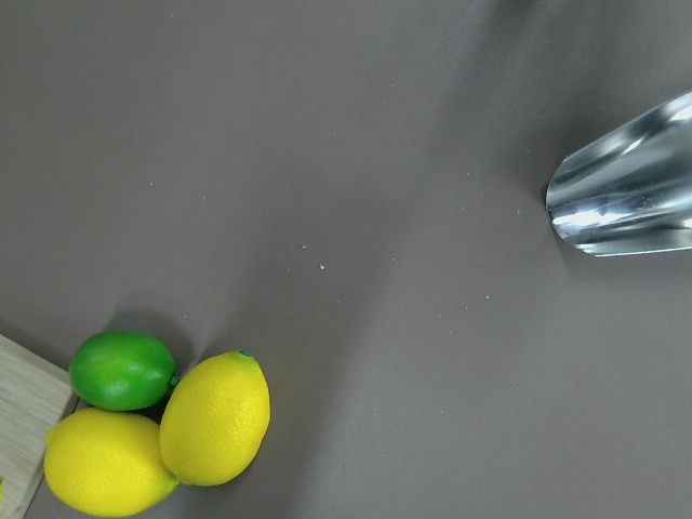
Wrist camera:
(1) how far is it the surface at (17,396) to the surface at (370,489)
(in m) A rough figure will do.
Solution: 0.26 meters
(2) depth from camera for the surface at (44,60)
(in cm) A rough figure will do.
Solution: 38 centimeters
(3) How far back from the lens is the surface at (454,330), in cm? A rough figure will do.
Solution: 35 centimeters
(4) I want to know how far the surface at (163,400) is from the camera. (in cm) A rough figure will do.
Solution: 36 centimeters
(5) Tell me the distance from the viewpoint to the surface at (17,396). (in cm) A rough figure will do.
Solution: 36 centimeters
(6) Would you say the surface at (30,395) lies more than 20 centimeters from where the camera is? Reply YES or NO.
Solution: YES
